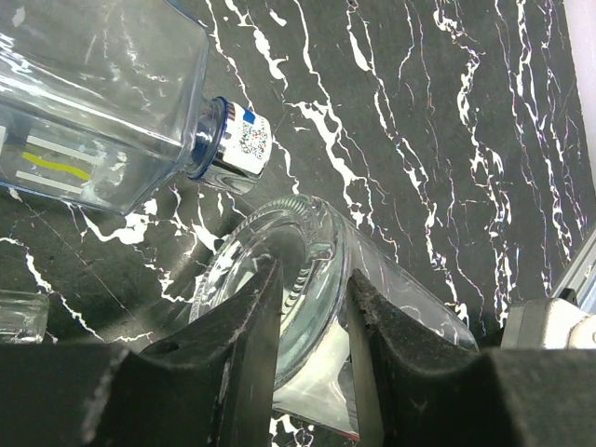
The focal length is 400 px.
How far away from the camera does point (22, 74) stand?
9.9 centimetres

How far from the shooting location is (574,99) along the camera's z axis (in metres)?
0.48

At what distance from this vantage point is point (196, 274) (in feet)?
0.70

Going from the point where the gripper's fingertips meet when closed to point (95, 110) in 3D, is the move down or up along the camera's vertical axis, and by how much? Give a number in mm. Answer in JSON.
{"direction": "up", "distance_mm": 48}

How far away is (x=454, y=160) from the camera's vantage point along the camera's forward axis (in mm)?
337

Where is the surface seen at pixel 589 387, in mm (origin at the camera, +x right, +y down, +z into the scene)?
(23, 13, 31)

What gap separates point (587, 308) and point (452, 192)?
365mm

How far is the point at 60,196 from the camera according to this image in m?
0.14

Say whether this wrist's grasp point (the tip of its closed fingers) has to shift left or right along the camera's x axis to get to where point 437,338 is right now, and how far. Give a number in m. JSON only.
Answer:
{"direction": "right", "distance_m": 0.023}

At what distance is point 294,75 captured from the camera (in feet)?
0.79

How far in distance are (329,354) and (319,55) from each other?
0.18 meters

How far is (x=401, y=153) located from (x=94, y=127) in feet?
0.77

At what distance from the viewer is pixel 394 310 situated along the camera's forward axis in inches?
3.90

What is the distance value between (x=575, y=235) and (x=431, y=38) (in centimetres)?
35.7

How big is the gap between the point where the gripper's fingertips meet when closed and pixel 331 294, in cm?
1.1

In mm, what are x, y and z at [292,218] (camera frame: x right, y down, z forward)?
(-2, -2, 177)

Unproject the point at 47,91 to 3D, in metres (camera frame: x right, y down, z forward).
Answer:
(-0.061, -0.032, 0.101)

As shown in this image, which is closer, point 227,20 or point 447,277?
point 227,20

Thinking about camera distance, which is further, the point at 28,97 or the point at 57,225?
the point at 57,225

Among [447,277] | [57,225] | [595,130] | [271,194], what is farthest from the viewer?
[595,130]

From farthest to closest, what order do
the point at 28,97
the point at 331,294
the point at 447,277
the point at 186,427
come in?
the point at 447,277, the point at 331,294, the point at 28,97, the point at 186,427

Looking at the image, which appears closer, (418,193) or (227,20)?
(227,20)

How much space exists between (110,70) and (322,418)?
0.15m

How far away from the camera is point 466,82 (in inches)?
13.49

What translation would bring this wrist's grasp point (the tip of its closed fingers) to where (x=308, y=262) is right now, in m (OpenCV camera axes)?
(-0.001, -0.004, 0.006)

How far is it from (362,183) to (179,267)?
0.14 m

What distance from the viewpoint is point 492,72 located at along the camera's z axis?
36.6 centimetres
